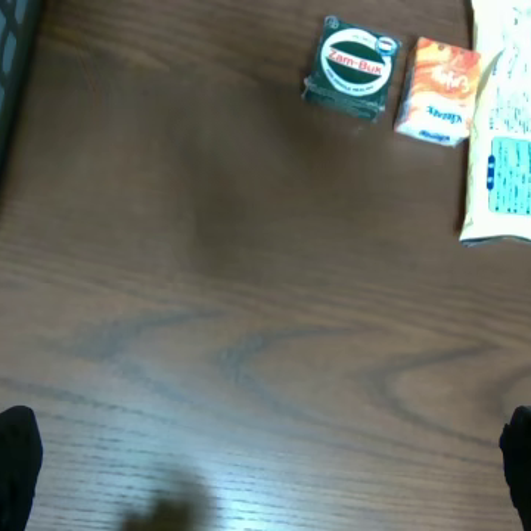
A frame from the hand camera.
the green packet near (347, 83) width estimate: 6 centimetres
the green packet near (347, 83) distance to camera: 36 centimetres
